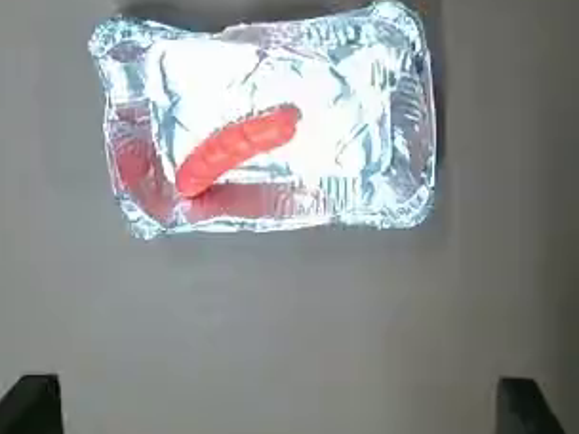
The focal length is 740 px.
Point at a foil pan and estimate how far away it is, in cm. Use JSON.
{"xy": [347, 73], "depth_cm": 52.0}
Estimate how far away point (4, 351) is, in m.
0.590
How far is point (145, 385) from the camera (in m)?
0.592
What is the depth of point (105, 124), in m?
0.518
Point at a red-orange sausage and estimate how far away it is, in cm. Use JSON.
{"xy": [225, 149], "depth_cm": 53.2}
